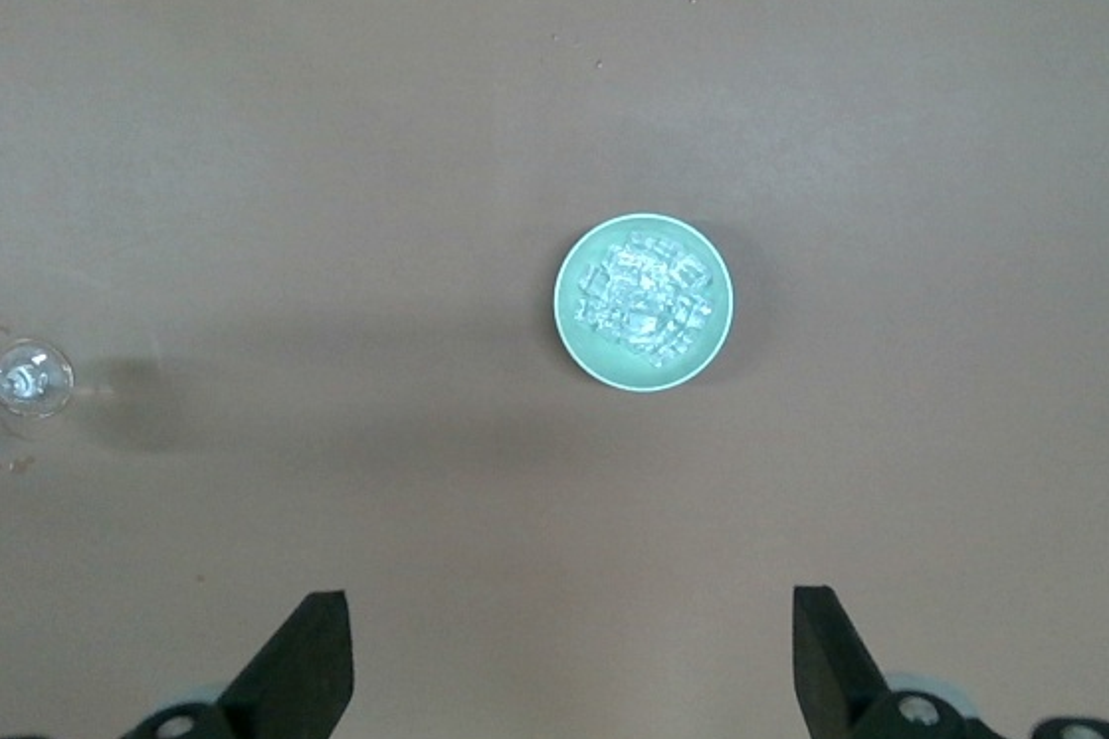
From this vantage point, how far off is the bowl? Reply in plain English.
I'd say 23.7 inches.
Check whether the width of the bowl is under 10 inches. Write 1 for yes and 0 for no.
1
